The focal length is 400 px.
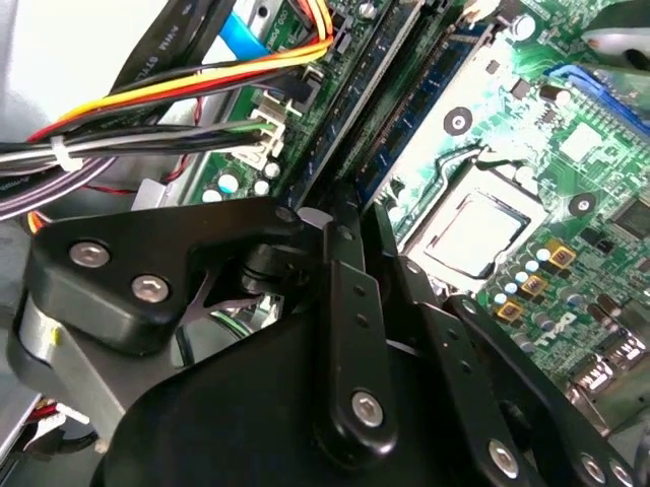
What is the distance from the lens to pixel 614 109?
0.15 m

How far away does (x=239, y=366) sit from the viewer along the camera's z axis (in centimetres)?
7.1

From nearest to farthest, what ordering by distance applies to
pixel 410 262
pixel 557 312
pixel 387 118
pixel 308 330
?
1. pixel 308 330
2. pixel 410 262
3. pixel 387 118
4. pixel 557 312

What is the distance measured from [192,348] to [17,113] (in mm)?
139

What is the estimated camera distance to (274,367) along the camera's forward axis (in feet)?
0.24

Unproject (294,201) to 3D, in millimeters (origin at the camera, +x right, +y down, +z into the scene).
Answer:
(-11, -15, 154)

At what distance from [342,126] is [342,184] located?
0.127ft

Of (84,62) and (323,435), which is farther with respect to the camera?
(84,62)

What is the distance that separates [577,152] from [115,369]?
0.19 meters

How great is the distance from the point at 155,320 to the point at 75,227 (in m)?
0.03

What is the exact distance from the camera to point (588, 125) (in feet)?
0.54

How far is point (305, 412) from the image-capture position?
69 mm

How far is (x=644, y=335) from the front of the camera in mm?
217

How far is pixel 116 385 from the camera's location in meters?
0.07

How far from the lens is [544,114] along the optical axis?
0.16m

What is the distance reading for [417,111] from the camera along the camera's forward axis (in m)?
0.14

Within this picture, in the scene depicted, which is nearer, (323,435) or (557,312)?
(323,435)

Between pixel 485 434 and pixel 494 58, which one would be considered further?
pixel 494 58

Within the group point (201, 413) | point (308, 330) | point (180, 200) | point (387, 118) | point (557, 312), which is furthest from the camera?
point (557, 312)

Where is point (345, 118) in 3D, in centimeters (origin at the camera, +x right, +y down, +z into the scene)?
(0.7, -4.0, 13.2)

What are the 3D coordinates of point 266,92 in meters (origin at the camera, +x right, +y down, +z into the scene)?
(-0.020, -0.052, 0.140)

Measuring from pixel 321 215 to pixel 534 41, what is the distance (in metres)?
0.10

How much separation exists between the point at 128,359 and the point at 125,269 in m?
0.02
